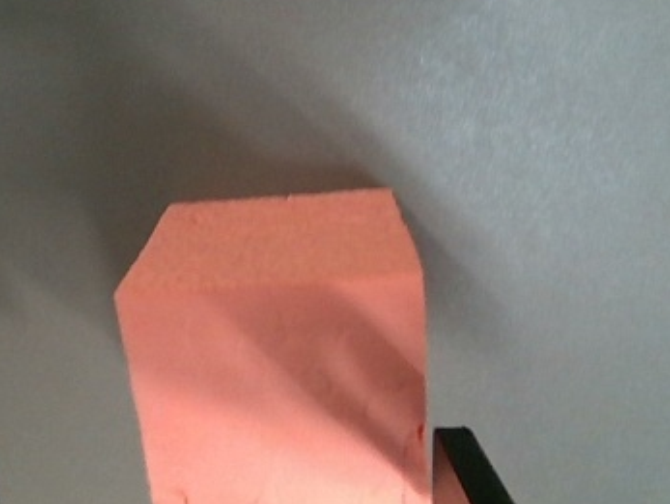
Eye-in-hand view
| the point at (68,336) depth (from camera) | 0.212 m |
| depth at the point at (460,6) | 0.184 m |
| the point at (201,126) to the point at (446,190) straight line | 0.067 m |
| the point at (553,435) camera range | 0.225 m |
| nearer of the point at (603,331) and the point at (344,425) | the point at (344,425) |
